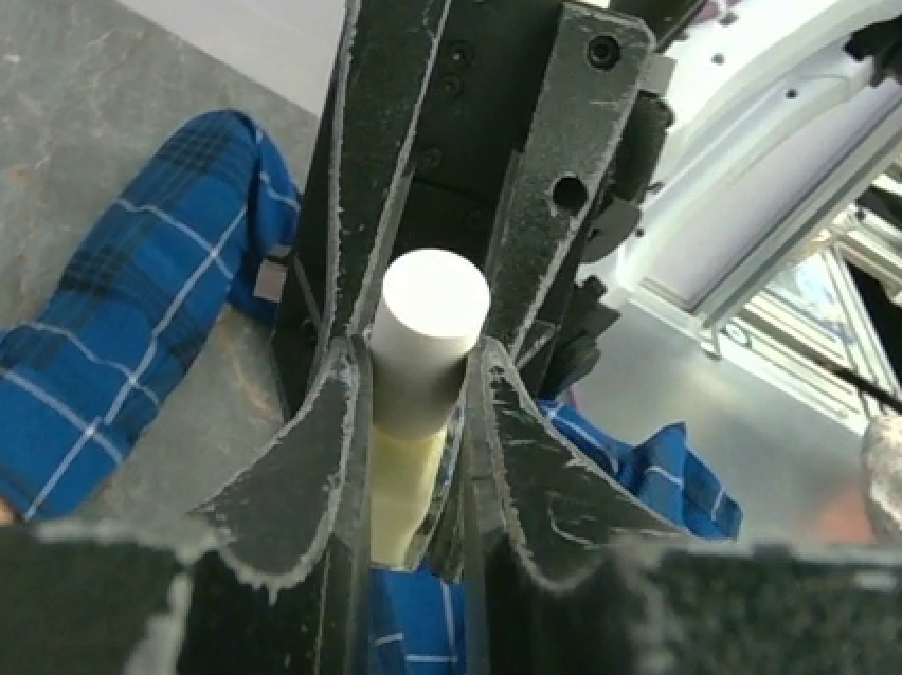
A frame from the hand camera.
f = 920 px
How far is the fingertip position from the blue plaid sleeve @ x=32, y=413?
30.3 cm
